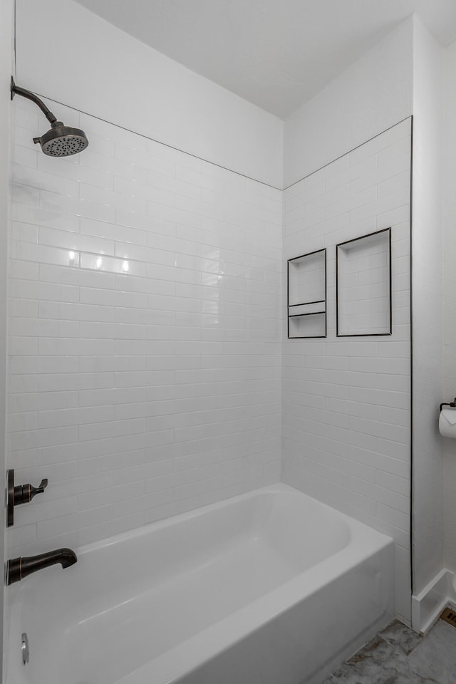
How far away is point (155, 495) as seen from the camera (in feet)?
5.97

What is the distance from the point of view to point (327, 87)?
205cm

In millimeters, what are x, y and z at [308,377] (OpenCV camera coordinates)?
(507, 221, 2158)

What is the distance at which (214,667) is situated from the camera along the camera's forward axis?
41.7 inches

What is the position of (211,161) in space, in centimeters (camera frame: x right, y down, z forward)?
(-10, -106, 202)

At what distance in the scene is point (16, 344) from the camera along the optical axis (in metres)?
1.44

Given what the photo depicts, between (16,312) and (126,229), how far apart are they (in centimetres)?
65

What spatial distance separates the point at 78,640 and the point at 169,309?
1514 millimetres

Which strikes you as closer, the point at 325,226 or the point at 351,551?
the point at 351,551

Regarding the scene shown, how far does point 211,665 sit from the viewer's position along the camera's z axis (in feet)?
3.45

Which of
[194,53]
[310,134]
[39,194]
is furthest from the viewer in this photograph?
[310,134]

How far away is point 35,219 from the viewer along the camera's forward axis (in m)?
1.49

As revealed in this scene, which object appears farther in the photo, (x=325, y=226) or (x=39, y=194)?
(x=325, y=226)

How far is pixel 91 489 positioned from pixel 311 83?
2.54 meters

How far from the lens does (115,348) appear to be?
1694 mm

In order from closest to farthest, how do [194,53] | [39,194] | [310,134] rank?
[39,194], [194,53], [310,134]

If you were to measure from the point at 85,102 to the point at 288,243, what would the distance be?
53.6 inches

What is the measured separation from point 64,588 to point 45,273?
1367 mm

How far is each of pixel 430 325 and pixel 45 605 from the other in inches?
83.8

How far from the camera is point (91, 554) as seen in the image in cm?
157

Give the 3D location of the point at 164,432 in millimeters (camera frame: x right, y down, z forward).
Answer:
(-339, 485, 1851)

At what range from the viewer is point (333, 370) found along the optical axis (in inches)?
78.9

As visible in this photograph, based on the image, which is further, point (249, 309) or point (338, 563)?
point (249, 309)
